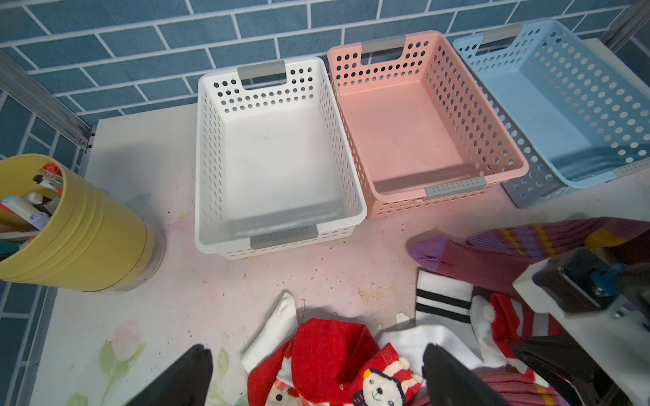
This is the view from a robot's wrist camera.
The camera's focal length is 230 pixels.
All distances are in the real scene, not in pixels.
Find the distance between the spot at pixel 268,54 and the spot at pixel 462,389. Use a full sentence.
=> The distance of the spot at pixel 268,54 from the spot at pixel 462,389 is about 0.523 m.
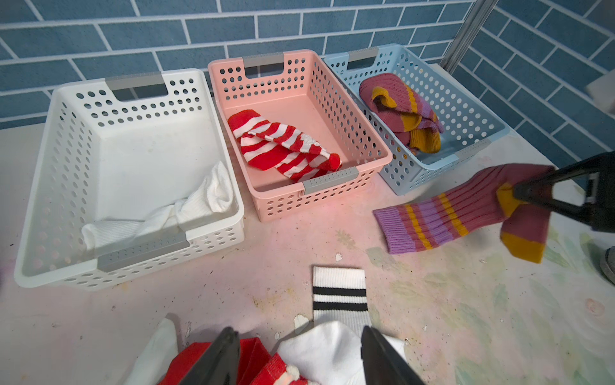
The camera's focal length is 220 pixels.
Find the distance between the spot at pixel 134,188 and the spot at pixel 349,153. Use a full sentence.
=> The distance of the spot at pixel 134,188 from the spot at pixel 349,153 is about 0.361 m.
